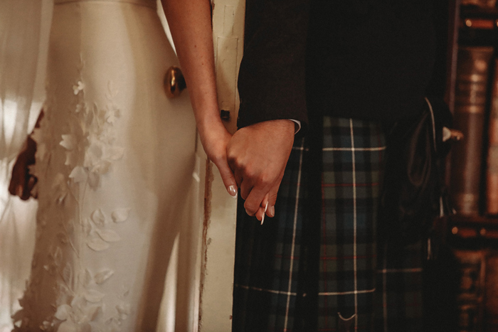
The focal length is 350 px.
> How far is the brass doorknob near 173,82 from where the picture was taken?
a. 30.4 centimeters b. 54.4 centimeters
b
